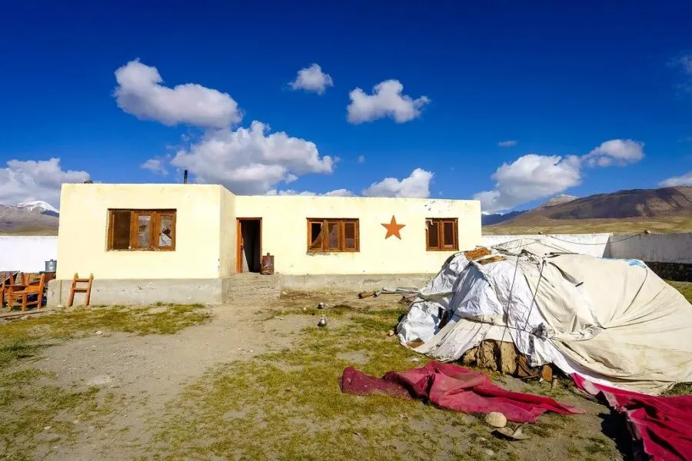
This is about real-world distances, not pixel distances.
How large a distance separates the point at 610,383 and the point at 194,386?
19.2 ft

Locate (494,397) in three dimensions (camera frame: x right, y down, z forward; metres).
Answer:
(1.85, 2.08, 4.64)

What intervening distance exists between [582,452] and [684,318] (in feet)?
14.4

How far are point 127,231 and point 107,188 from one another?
1434 millimetres

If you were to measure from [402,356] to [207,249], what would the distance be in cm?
721

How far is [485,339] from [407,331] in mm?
1821

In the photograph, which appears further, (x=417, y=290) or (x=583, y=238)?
(x=583, y=238)

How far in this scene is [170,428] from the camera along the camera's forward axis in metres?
3.97

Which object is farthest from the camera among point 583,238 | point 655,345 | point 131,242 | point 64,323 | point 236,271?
point 583,238

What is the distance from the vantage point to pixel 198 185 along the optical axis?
11.4 meters

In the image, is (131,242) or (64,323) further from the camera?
(131,242)

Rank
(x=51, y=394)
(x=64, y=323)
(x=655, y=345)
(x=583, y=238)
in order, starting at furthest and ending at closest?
(x=583, y=238) > (x=64, y=323) > (x=655, y=345) > (x=51, y=394)

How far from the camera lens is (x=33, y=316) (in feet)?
31.6

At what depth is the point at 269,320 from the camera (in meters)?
9.33

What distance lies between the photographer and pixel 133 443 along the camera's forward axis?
144 inches

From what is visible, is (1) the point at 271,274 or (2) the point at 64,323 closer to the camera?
(2) the point at 64,323

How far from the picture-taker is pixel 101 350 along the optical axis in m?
6.86

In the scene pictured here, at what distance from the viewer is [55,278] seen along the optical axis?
37.4ft

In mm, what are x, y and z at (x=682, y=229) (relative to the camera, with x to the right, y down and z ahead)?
(39967, -137, 44312)

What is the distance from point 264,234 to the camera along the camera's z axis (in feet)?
44.1

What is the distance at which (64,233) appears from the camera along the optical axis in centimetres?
1104

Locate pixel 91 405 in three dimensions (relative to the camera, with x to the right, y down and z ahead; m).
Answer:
(-3.10, 2.13, 4.54)

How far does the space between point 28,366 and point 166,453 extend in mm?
4093
